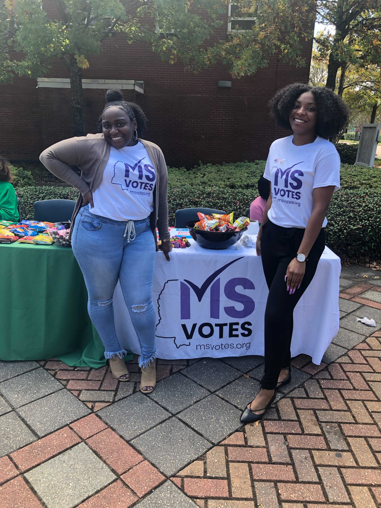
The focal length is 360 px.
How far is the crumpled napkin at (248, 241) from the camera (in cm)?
283.0
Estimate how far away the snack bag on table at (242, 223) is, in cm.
275.2
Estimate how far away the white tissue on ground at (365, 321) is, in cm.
342.8
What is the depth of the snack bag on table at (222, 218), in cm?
286.5
